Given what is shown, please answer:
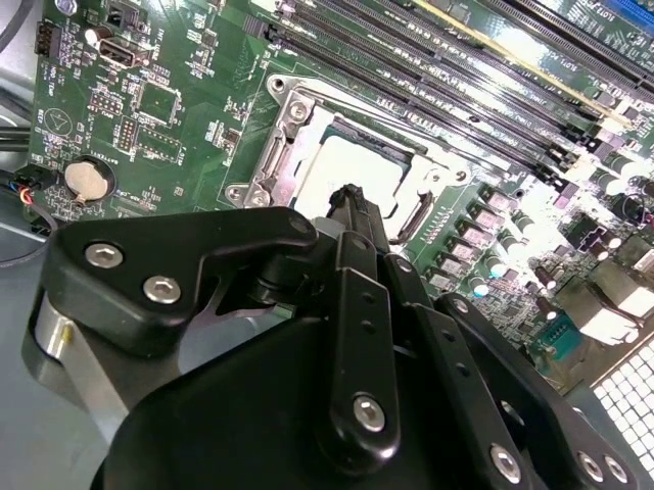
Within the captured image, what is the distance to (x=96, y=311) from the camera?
69 millimetres

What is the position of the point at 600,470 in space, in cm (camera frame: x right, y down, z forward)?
(5.5, 4.6, 8.0)

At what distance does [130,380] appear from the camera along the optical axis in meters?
0.07

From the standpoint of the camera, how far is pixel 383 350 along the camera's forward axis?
0.08 meters

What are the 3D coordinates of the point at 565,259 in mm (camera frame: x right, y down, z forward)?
(131, 10, 219)

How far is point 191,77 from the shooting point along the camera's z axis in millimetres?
175

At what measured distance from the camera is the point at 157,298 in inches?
2.78

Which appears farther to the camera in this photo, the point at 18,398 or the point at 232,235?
the point at 18,398

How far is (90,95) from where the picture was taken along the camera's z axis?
0.18m

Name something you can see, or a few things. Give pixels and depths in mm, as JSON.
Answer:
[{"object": "cpu", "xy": [347, 164], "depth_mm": 184}]

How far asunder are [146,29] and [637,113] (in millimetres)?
216

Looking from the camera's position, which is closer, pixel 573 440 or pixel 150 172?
pixel 573 440

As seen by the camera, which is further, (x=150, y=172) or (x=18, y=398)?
(x=150, y=172)

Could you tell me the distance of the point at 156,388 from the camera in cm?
6.8

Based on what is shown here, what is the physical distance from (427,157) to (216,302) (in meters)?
0.13

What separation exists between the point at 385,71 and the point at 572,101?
0.274ft

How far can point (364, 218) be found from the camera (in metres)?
0.15

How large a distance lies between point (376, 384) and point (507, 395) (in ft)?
0.16
